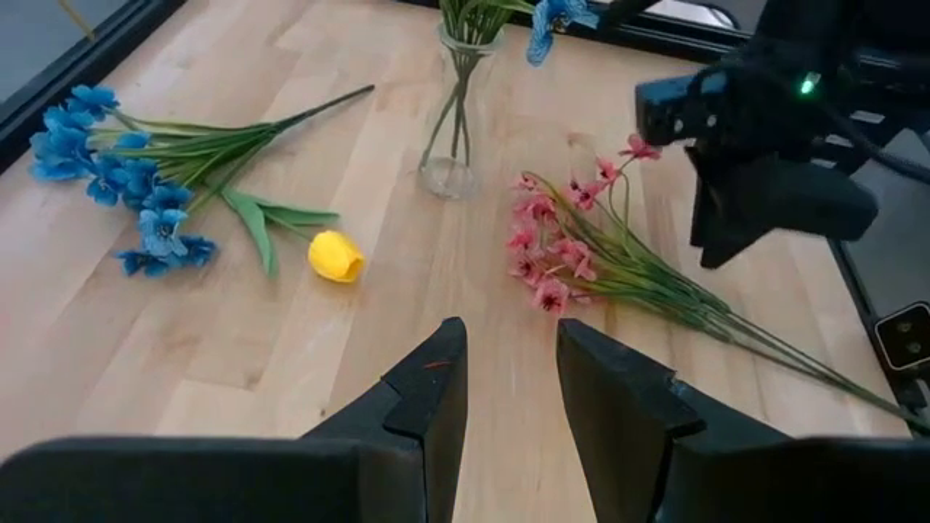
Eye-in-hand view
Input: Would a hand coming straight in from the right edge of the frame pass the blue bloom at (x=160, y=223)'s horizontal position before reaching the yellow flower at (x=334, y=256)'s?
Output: No
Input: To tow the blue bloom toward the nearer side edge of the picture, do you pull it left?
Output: Yes
